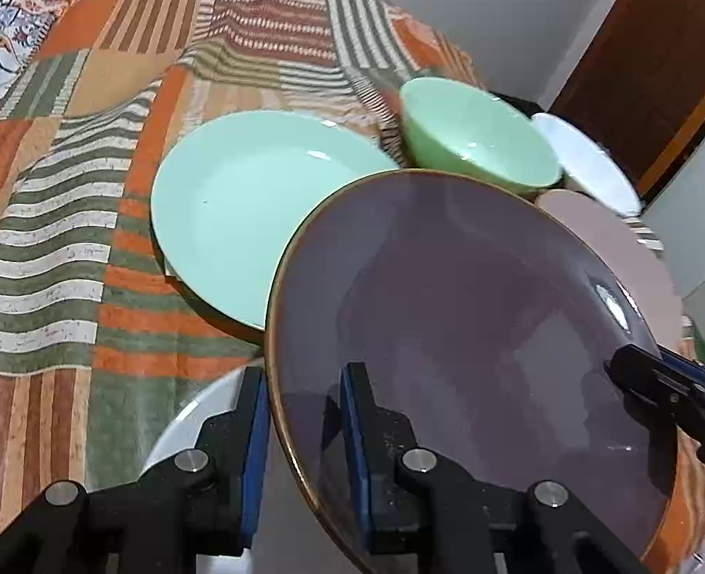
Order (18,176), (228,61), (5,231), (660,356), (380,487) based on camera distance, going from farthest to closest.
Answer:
(228,61) → (18,176) → (5,231) → (660,356) → (380,487)

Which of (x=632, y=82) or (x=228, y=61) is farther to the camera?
(x=632, y=82)

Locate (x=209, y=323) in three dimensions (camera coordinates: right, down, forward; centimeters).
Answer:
(-7.4, 2.0, 21.7)

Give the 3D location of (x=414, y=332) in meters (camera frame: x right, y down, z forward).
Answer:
(0.024, 0.017, 0.163)

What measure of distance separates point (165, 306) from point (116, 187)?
0.297 ft

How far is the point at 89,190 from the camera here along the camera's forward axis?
22.9cm

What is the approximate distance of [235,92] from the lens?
14.08 inches

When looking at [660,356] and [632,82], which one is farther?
[632,82]

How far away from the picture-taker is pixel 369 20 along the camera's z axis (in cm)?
58.7

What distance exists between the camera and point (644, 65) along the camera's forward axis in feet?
5.015

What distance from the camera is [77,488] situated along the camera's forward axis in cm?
6.3

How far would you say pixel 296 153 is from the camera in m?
0.307

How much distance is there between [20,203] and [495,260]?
297 mm

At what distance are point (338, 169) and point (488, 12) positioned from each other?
1795mm

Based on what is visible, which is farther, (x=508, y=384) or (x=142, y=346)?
(x=142, y=346)

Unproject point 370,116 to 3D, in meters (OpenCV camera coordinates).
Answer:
(0.018, -0.150, 0.362)

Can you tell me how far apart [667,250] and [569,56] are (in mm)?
1358

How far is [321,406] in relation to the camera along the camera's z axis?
0.124 meters

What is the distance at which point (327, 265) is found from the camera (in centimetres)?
15.4

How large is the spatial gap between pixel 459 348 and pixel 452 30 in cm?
187.8

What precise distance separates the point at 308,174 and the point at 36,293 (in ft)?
0.653

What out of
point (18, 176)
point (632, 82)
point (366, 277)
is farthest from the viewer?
point (632, 82)

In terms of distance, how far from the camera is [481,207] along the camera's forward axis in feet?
0.665
